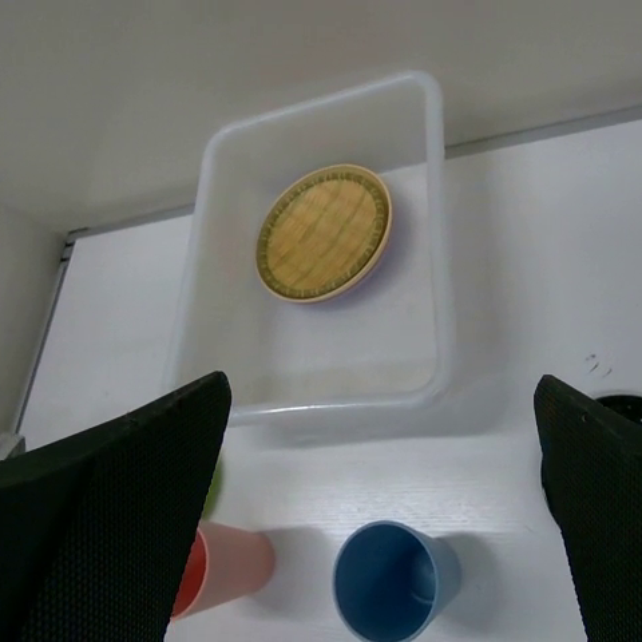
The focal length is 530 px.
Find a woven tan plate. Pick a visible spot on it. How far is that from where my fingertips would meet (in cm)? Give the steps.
Where the fingertips would meet: at (380, 384), depth ≈ 14.9 cm
Woven tan plate: at (325, 230), depth ≈ 67.3 cm
Forward = object depth - fingertip depth = 67.3 - 14.9 = 52.4 cm
Right of the fingertips ≈ -9.1 cm
Down from the fingertips ≈ -12.9 cm
Total distance = √(forward² + right² + down²) = √(52.4² + (-9.1)² + (-12.9)²) = 54.7 cm
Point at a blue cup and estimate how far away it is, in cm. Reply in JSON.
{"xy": [396, 575], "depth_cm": 48.9}
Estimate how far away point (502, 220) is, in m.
0.63
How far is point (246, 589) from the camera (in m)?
0.52
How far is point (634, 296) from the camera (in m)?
0.54
